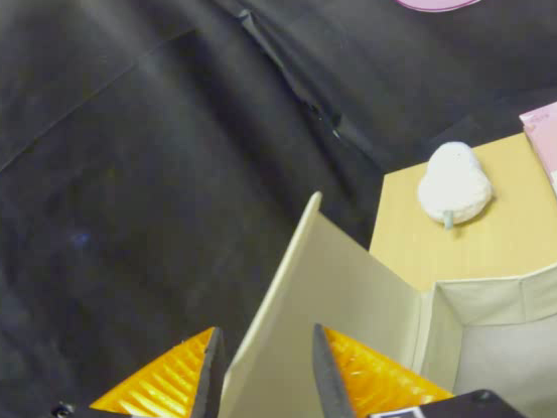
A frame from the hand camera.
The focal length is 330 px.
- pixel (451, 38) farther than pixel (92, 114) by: 6.7 inches
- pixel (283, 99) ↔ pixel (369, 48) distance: 10.2 inches
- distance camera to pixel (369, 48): 27.3 inches
